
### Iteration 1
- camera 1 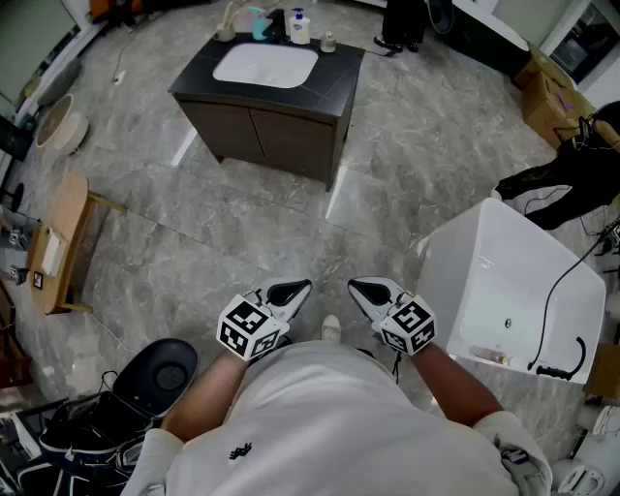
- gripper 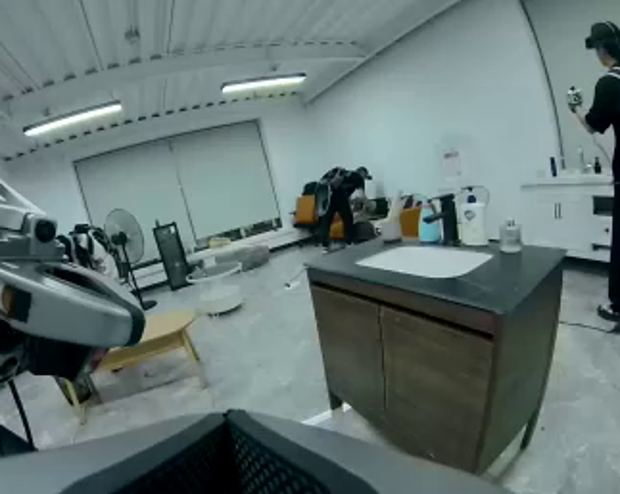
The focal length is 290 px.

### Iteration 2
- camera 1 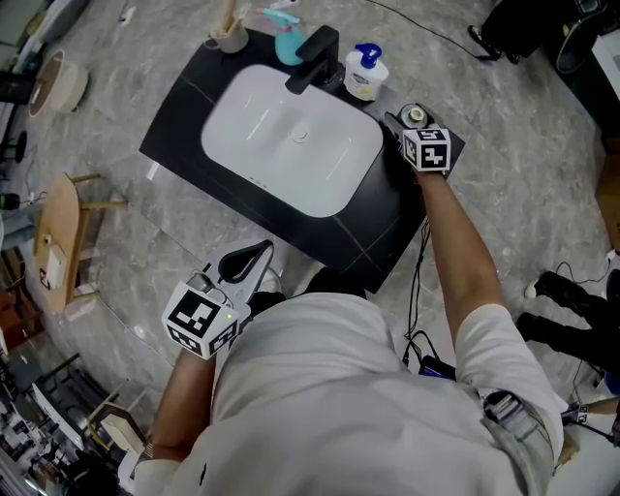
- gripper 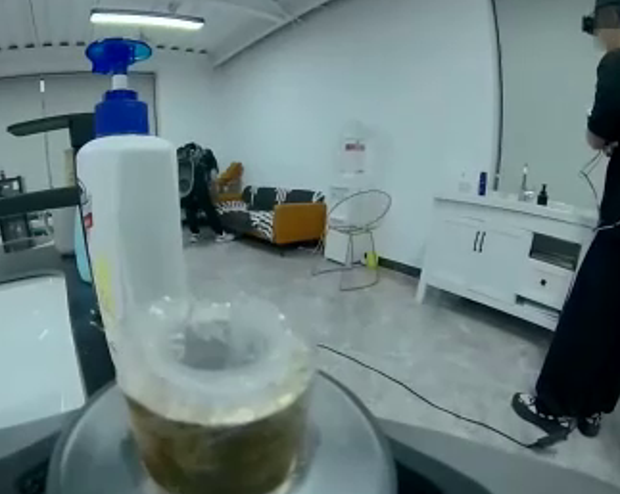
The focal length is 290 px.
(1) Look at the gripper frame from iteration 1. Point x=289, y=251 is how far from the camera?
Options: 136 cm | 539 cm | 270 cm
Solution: 539 cm
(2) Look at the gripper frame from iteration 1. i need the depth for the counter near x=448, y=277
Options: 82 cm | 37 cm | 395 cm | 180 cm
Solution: 82 cm
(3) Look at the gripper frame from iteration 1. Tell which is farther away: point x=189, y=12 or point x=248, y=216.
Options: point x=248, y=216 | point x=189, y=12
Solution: point x=248, y=216
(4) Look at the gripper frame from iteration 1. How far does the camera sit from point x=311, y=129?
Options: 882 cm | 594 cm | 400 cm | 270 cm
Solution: 594 cm
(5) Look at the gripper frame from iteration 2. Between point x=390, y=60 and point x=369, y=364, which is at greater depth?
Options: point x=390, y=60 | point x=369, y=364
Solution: point x=390, y=60
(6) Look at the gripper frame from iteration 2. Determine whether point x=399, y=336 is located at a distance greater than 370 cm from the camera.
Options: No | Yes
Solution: No
